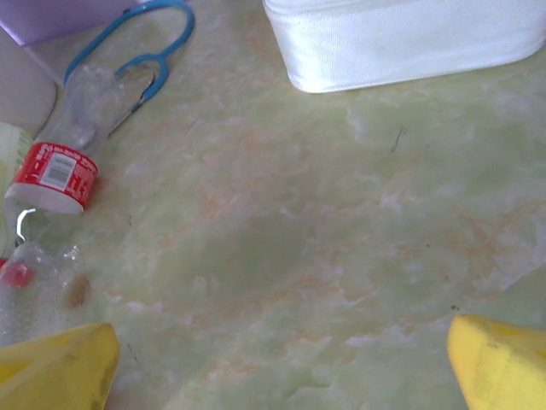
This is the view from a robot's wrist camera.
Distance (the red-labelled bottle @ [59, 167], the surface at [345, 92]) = 28 cm
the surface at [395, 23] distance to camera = 24 cm
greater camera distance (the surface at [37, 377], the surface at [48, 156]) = The surface at [48, 156]
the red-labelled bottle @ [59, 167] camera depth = 31 cm
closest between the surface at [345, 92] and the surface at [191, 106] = The surface at [345, 92]
